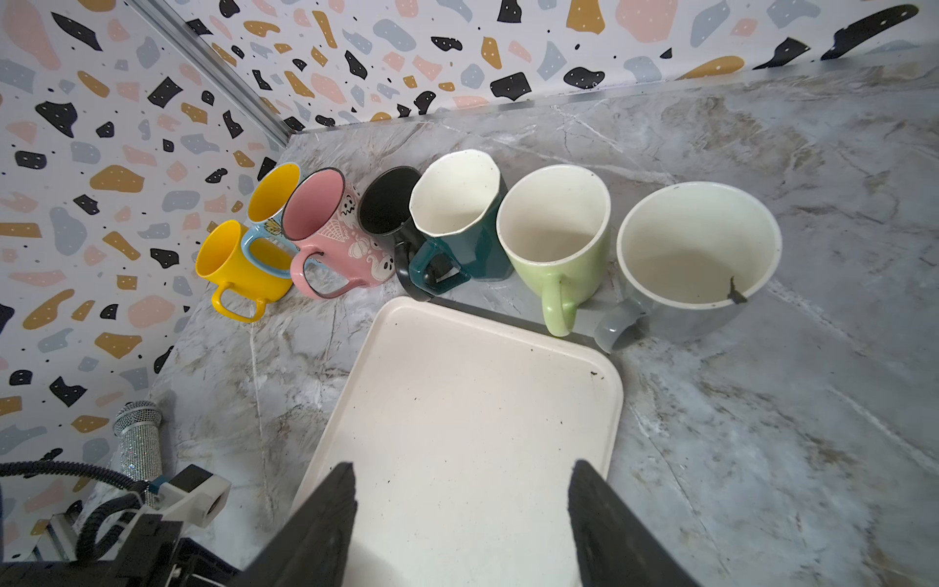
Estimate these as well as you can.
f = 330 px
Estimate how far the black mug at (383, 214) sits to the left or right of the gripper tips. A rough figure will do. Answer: Left: 0.09 meters
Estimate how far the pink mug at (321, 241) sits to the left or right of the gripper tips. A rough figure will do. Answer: Left: 0.14 meters
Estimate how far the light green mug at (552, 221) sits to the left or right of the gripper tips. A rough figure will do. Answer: Right: 0.08 meters
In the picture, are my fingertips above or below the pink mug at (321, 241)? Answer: Below
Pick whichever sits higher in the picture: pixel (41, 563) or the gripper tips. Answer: The gripper tips
